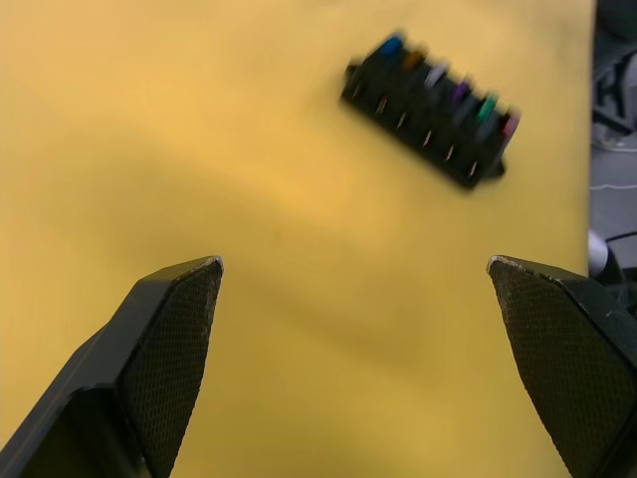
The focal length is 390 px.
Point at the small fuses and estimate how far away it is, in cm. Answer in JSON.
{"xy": [435, 90], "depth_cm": 20.2}
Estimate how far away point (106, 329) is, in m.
0.064
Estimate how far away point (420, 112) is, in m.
0.200
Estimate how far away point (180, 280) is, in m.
0.077
